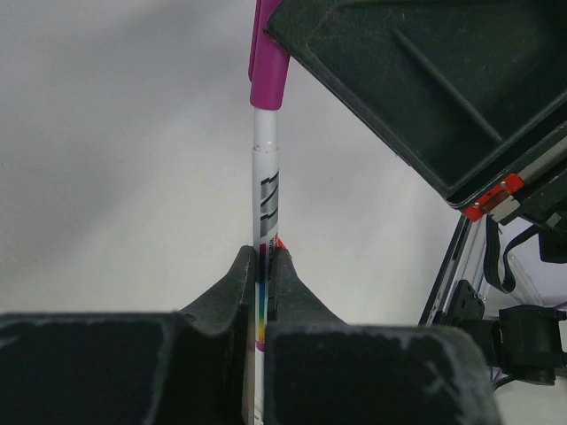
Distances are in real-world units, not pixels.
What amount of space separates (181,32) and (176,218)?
0.209m

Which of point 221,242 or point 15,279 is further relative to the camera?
point 221,242

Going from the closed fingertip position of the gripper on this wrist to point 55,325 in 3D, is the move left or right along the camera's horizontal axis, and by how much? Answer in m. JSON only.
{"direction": "left", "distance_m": 0.024}

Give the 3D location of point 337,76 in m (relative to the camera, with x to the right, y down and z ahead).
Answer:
(0.016, -0.041, 0.102)

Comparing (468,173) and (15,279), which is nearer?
(468,173)

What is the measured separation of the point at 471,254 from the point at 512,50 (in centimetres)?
58.8

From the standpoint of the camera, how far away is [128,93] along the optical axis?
322 mm

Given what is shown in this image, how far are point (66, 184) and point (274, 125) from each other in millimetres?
234

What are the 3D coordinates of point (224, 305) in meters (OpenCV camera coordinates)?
(-0.014, 0.023, 0.086)

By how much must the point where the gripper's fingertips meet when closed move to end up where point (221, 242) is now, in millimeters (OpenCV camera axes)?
(-61, 8, 191)

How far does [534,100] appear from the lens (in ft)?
0.336

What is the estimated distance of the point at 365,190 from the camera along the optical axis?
0.485 m

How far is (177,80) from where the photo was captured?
0.357 metres

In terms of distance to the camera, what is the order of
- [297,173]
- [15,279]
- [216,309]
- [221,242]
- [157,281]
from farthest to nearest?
[297,173], [221,242], [157,281], [15,279], [216,309]

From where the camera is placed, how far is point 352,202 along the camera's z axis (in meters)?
0.464

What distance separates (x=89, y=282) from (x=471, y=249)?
0.597 m

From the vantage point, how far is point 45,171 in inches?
10.55

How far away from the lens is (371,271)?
17.79 inches

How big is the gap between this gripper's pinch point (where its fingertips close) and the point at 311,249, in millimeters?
257

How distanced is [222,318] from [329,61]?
2.99 inches

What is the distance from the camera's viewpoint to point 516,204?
110 millimetres

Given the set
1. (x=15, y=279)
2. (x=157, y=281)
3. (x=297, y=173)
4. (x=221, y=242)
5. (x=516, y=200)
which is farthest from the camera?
(x=297, y=173)

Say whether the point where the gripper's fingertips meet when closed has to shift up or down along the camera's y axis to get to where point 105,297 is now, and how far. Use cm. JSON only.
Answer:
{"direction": "down", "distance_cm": 4.7}

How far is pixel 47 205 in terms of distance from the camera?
0.263 meters

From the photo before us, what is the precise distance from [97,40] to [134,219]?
0.173m

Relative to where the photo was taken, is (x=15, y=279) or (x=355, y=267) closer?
(x=15, y=279)

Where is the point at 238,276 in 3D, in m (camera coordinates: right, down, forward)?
(-0.014, 0.019, 0.107)
